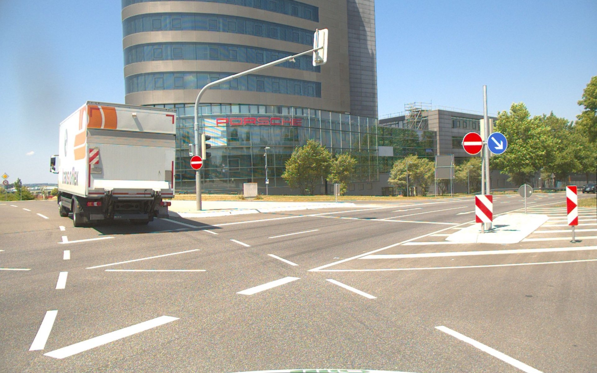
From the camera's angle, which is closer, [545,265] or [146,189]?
[545,265]

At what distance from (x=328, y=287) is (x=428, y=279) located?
1749mm

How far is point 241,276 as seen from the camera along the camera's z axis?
8520mm

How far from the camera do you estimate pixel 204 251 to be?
1155 cm

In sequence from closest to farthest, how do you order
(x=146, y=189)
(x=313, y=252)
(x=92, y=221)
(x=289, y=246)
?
(x=313, y=252)
(x=289, y=246)
(x=146, y=189)
(x=92, y=221)

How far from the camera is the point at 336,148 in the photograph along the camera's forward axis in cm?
6517

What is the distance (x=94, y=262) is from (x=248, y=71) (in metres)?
12.8

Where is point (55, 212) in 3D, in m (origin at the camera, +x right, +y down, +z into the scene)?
(-11.65, 1.31, 23.61)

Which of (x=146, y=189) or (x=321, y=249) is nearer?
(x=321, y=249)

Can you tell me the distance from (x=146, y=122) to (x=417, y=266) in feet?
29.0

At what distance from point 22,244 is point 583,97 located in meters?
54.4

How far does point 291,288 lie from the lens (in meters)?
7.59

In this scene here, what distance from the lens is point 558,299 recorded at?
22.1 feet

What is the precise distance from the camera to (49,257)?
34.2 ft

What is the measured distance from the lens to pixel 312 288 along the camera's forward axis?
7.57m

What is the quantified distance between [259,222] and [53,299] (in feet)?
41.7

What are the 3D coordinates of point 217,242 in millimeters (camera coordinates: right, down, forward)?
(-2233, 1466, 13063)

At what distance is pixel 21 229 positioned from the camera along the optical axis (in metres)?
15.9

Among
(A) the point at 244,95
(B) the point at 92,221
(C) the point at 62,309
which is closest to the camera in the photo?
(C) the point at 62,309

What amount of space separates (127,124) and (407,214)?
14858mm

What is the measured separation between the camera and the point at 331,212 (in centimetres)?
2603

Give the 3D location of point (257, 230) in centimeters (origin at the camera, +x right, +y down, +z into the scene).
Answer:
(-150, 147, 1638)

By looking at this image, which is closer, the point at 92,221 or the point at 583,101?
the point at 92,221
